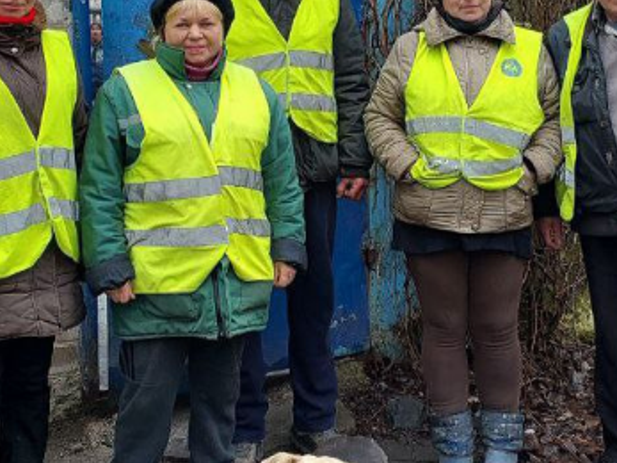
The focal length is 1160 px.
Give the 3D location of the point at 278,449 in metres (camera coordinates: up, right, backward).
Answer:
(-0.98, -0.14, -5.18)

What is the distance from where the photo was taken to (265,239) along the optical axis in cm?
418

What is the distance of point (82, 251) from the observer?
399 cm

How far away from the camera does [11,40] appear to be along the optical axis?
12.5ft

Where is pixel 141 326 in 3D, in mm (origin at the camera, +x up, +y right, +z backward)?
(-330, -580, -4004)

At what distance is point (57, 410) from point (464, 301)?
6.50 feet

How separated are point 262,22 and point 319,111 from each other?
42 cm

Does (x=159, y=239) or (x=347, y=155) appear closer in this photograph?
(x=159, y=239)

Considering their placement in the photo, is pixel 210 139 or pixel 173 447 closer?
pixel 210 139

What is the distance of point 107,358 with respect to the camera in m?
5.34

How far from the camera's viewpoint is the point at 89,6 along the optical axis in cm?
515

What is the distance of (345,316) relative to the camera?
597cm

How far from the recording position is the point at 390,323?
6138 millimetres

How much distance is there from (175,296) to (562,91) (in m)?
1.72

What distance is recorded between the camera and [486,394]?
15.5 feet

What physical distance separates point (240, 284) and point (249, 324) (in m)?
0.15

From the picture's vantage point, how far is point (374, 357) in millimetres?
6088

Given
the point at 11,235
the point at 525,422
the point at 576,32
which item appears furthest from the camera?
the point at 525,422

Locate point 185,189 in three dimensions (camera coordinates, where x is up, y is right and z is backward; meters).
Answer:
(0.14, -0.42, -3.97)

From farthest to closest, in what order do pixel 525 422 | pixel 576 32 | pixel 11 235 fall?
pixel 525 422 → pixel 576 32 → pixel 11 235

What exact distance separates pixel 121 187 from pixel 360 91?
4.17 feet

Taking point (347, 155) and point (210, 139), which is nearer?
point (210, 139)

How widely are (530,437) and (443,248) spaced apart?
1255mm
